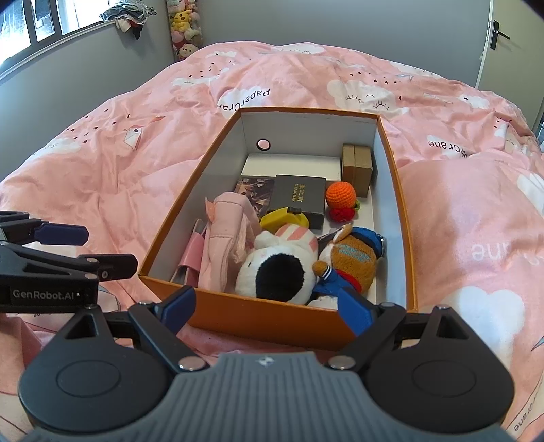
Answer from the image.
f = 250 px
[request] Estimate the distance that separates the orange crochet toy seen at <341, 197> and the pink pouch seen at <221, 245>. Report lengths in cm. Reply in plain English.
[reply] It's about 17.3 centimetres.
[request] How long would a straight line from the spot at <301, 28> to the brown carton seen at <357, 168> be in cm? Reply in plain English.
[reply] Somewhere around 189.8 centimetres.
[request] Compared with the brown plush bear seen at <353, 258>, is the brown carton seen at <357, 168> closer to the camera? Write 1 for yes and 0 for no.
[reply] 0
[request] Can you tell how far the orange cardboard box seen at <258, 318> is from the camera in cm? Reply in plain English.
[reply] 19.7 centimetres, roughly.
